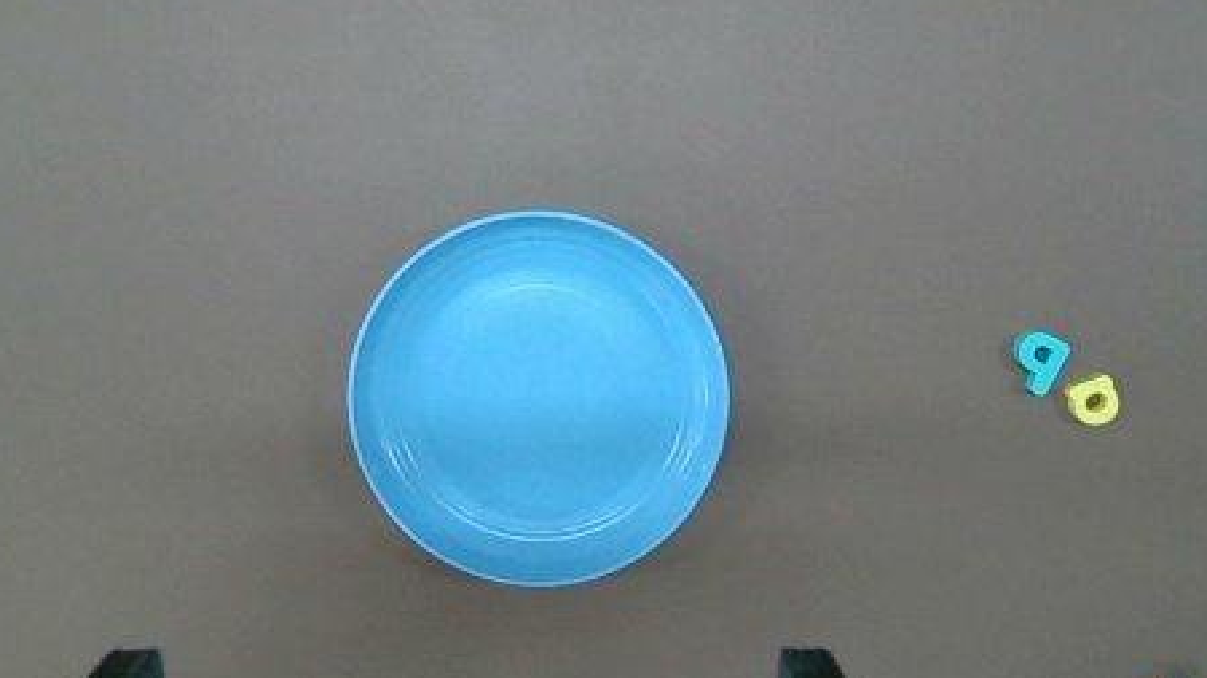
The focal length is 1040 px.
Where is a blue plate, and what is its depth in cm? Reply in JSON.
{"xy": [540, 373], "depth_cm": 55.8}
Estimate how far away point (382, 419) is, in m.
0.552
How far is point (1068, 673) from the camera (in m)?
0.569
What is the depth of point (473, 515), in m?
0.559
